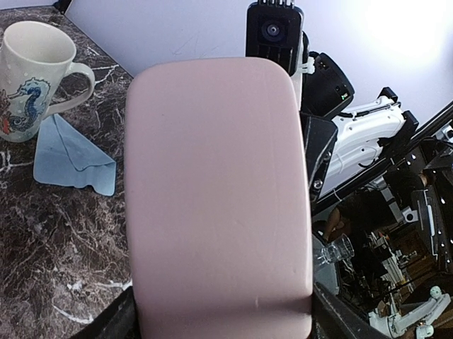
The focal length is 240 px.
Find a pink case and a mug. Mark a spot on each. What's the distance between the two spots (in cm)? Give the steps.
Pink case: at (219, 229), depth ≈ 8.3 cm
Mug: at (37, 51), depth ≈ 22.3 cm
Offset in the image plane ≈ 29.1 cm
Depth offset = 22.3 - 8.3 = 14.0 cm
Total distance = √(offset in the image plane² + depth offset²) = √(29.1² + 14.0²) = 32.3 cm
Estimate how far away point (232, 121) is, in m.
0.09
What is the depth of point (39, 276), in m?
0.19
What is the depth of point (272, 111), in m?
0.09
